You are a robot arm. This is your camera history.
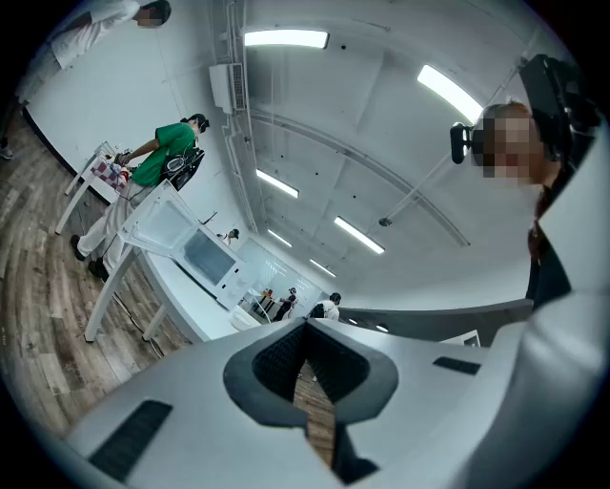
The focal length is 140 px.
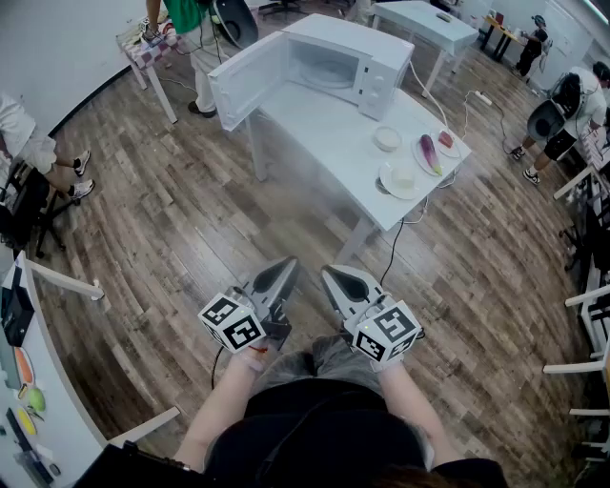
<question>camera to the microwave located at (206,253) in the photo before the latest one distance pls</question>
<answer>About 0.67 m.</answer>
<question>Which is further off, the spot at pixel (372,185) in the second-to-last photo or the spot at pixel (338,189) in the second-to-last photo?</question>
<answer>The spot at pixel (338,189) in the second-to-last photo.</answer>
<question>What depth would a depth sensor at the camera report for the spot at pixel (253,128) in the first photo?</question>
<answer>About 2.89 m.</answer>
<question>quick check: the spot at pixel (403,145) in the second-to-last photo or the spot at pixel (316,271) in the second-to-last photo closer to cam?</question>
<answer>The spot at pixel (403,145) in the second-to-last photo.</answer>
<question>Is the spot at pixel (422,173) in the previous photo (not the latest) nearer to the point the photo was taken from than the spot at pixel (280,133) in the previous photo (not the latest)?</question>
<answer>Yep.</answer>
